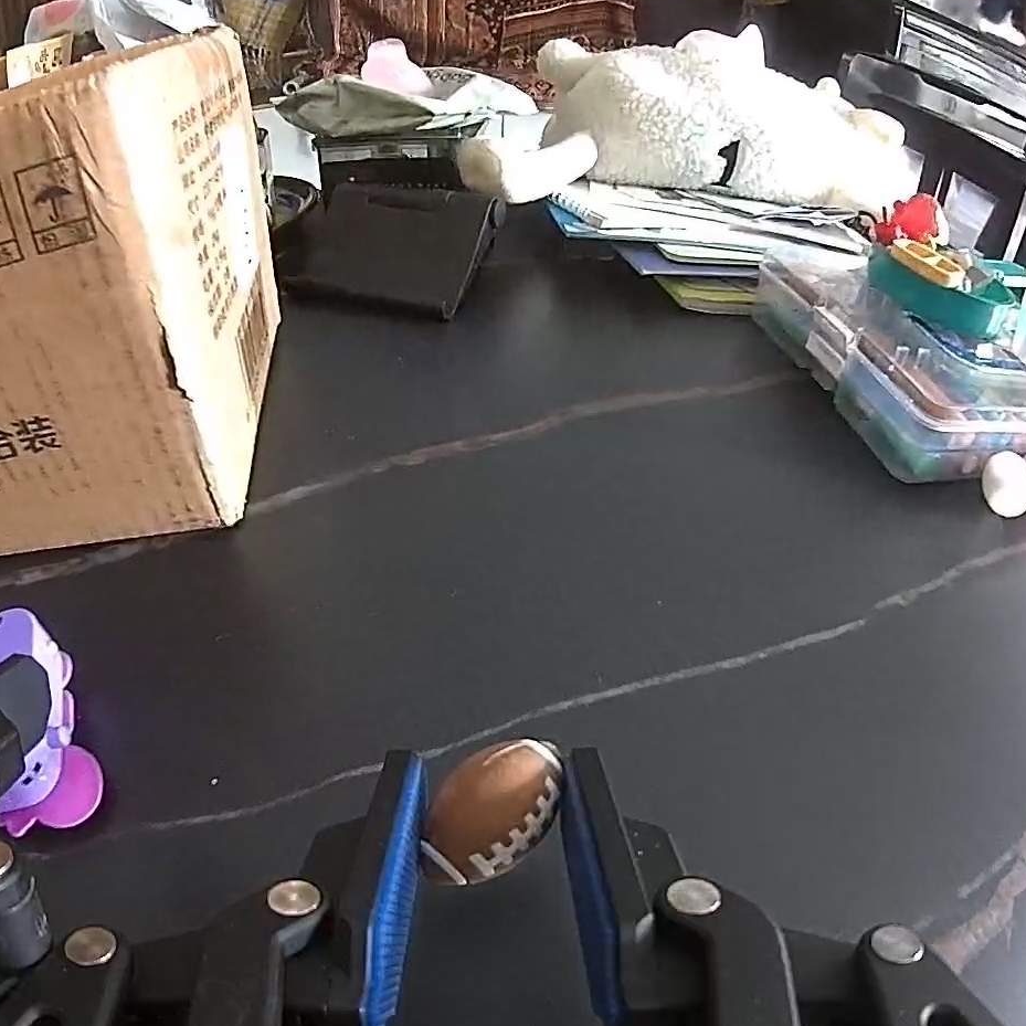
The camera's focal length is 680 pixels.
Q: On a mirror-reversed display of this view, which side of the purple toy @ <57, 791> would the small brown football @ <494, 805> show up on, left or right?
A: left
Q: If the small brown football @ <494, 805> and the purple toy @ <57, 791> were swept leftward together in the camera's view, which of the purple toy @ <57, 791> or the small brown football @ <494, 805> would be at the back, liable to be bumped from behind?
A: the small brown football
